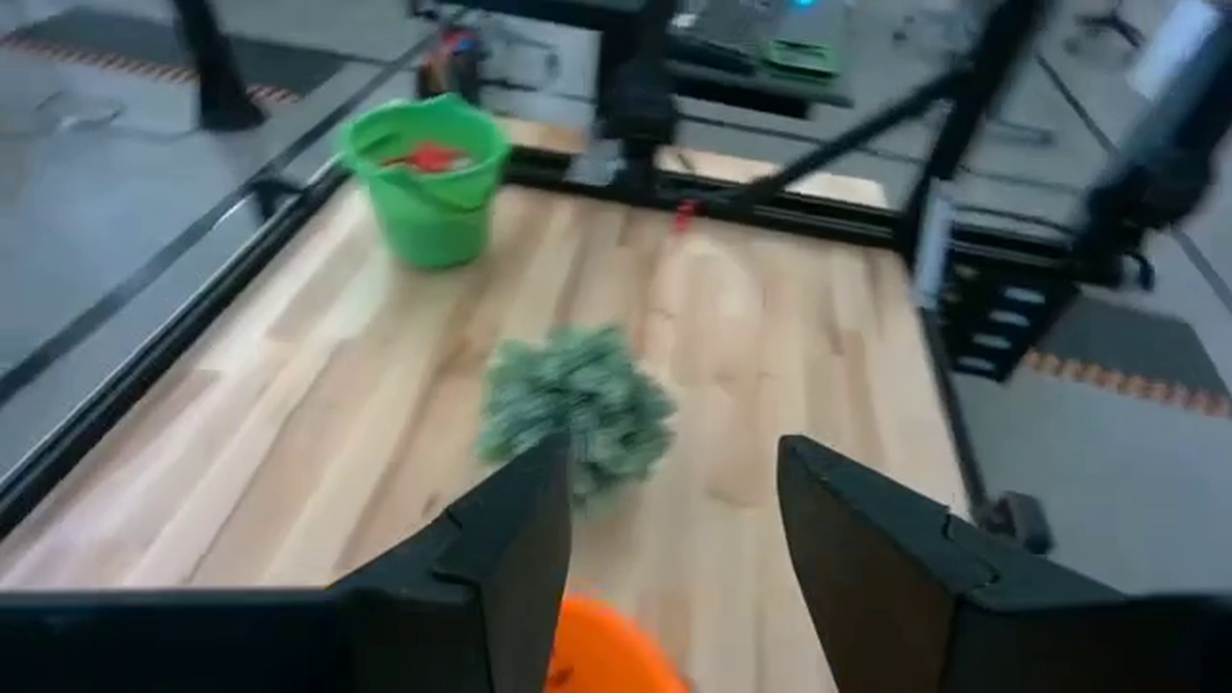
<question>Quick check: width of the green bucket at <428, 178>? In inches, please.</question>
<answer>roughly 6.1 inches</answer>
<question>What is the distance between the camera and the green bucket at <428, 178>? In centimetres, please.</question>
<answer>roughly 57.4 centimetres</answer>
